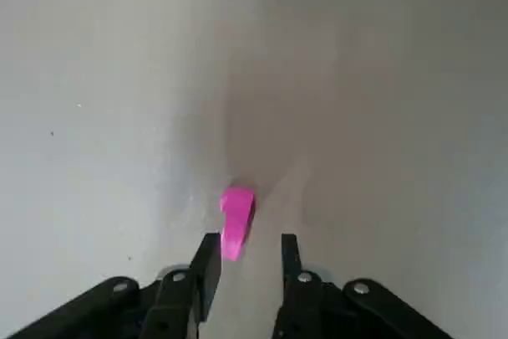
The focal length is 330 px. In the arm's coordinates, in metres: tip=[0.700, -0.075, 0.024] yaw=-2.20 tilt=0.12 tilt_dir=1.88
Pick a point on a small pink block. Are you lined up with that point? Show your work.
Small pink block: at (238, 198)
Spot straight below the gripper: (257, 226)
Offset right in the picture ≈ -0.009 m
Offset up in the picture ≈ 0.019 m
Picture right, in the arm's axes = (cos(yaw), sin(yaw)) = (cos(-2.20), sin(-2.20)) = (-0.589, -0.808)
Picture up, in the arm's axes = (-sin(yaw), cos(yaw)) = (0.808, -0.589)
Move = offset right × picture right + offset up × picture up = -0.009 × (-0.589, -0.808) + 0.019 × (0.808, -0.589) = (0.021, -0.004) m
Target = tip + move = (0.700, -0.075) + (0.021, -0.004) = (0.721, -0.079) m
Length of the move = √(0.021² + (-0.004)²) = 0.021 m
Lined up (within 0.02 m)? 0.021 ≥ 0.02, so no
